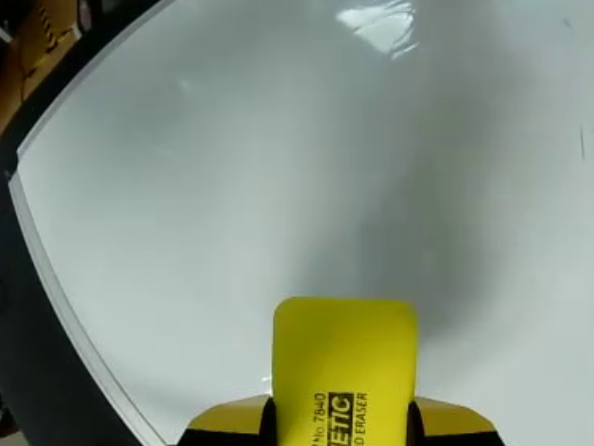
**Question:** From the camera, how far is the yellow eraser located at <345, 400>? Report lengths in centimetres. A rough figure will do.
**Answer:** 9 cm

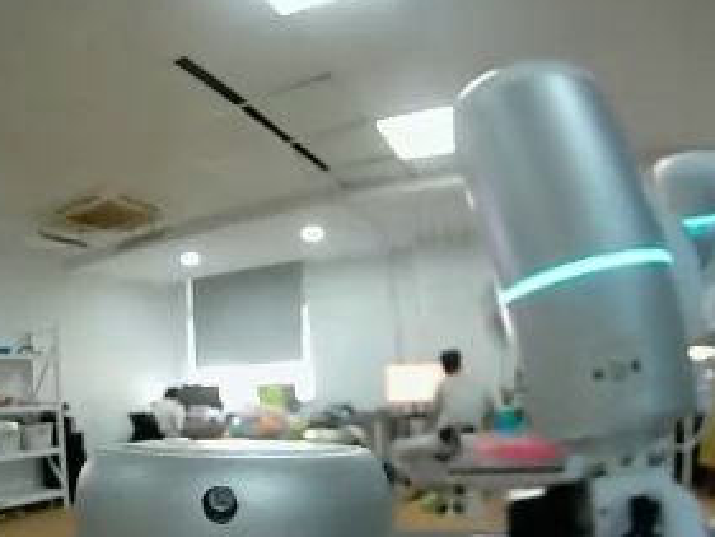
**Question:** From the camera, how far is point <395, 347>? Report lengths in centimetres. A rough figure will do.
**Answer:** 518 cm

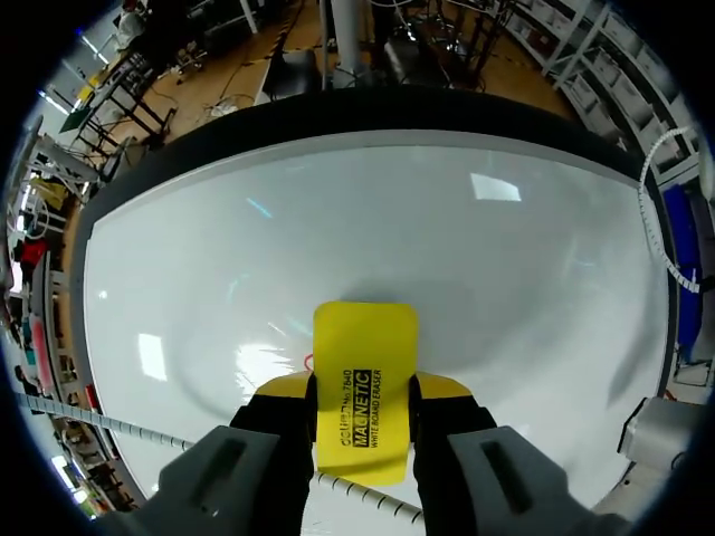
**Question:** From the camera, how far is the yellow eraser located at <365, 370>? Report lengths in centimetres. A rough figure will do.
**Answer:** 10 cm

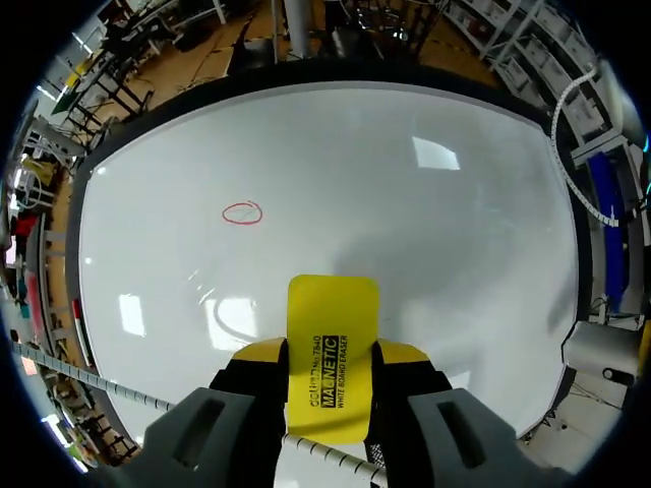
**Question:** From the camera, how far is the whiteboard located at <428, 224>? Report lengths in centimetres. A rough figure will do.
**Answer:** 18 cm

